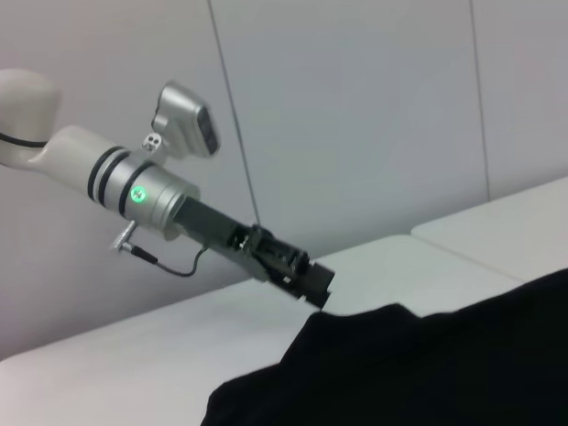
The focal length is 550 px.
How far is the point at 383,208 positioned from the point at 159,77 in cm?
39.8

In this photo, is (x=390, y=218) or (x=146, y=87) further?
(x=390, y=218)

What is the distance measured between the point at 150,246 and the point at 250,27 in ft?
1.134

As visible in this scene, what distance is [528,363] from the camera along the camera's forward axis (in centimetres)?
47.0

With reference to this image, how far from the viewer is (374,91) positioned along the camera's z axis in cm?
84.7

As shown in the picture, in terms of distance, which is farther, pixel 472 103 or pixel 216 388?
pixel 472 103

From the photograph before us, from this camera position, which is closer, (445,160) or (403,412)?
(403,412)

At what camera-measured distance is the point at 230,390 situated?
0.510 m

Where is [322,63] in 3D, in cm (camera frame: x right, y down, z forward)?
(5.7, -22.0, 81.9)

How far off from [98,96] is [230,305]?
0.332m

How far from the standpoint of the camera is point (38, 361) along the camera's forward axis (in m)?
0.683

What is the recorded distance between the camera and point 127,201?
20.76 inches

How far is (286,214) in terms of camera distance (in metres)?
0.860

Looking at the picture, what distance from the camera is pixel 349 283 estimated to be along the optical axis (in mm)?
711

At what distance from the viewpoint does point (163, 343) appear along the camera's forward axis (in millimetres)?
659

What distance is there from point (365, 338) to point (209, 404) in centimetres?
16.3

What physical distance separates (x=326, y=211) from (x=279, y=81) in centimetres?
21.3

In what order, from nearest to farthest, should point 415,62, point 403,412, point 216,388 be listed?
point 403,412 < point 216,388 < point 415,62

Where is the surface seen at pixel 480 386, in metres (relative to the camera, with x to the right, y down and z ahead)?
(0.160, 0.141, 0.455)

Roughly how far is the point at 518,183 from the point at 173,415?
0.699 meters

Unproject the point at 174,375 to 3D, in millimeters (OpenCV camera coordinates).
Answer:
(-114, 169, 582)

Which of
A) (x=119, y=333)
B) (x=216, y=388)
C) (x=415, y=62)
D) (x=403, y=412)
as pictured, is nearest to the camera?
(x=403, y=412)

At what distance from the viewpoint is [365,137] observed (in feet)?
2.827
